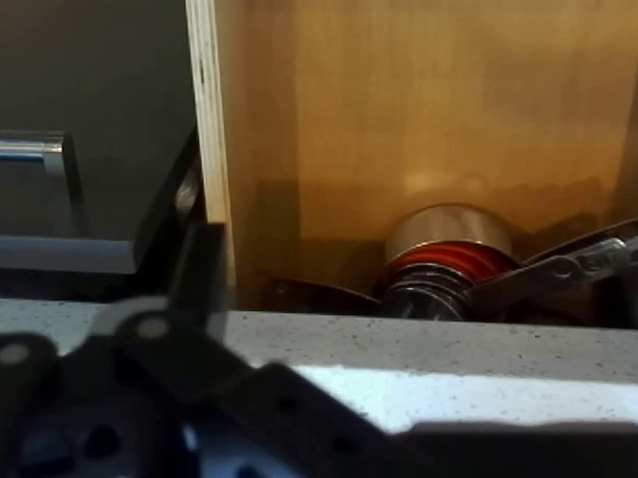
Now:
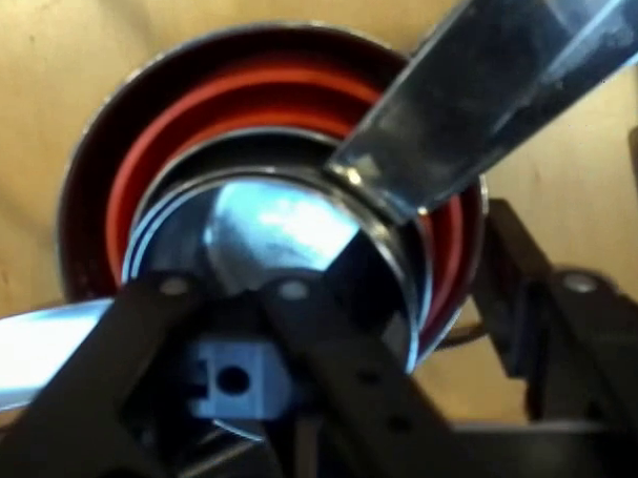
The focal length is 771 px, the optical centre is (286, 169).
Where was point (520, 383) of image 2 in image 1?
on the gripper
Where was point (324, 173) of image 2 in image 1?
moved
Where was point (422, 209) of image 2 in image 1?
moved
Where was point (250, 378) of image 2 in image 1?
on the gripper
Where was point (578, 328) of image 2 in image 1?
on the gripper
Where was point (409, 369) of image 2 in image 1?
on the gripper
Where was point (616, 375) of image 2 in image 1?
on the gripper
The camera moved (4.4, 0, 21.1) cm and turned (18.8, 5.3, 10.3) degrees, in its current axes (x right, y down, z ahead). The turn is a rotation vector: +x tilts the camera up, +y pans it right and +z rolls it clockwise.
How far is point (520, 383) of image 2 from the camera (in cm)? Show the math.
In image 1: it moves with the camera, so can't triangulate
Estimated depth ≈ 13.0 cm
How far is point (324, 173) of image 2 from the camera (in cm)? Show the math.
In image 1: it moved, so can't triangulate
Estimated depth ≈ 13.2 cm
